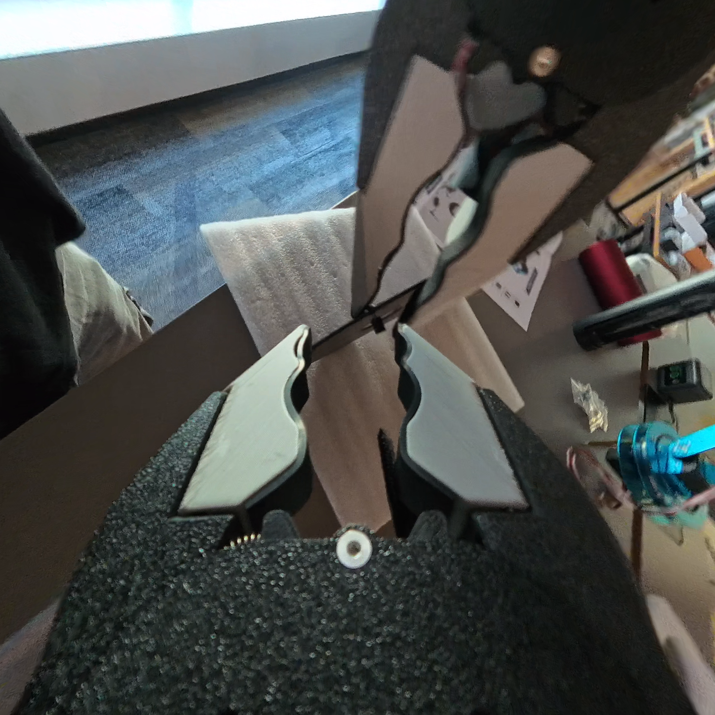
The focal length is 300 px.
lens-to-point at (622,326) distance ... 454 mm
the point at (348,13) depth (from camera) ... 2000 mm
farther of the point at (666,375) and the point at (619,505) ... the point at (666,375)
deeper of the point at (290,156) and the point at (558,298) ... the point at (290,156)
